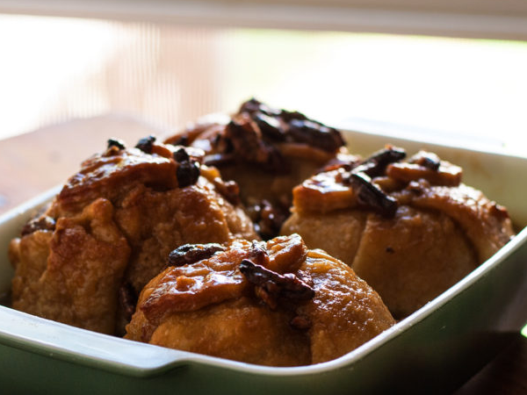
**Question:** Longest side of the apple dumpling located at (x=259, y=305) — how long? Measure in cm. Answer in a sentence.
**Answer:** Measured end to end, the apple dumpling located at (x=259, y=305) is approximately 9.2 cm.

**Question:** So how far away from us is the baking dish handle located at (x=74, y=344) in this picture? Measure in cm. Answer in a sentence.
**Answer:** The camera sees the baking dish handle located at (x=74, y=344) at a depth of 52.2 cm.

**Question:** I need the actual distance from the apple dumpling located at (x=259, y=305) to the baking dish handle located at (x=74, y=344), not the on-screen one. Measure in cm. Answer in a sentence.
**Answer:** The estimated distance from the baking dish handle located at (x=74, y=344) to the apple dumpling located at (x=259, y=305) is 7.1 cm.

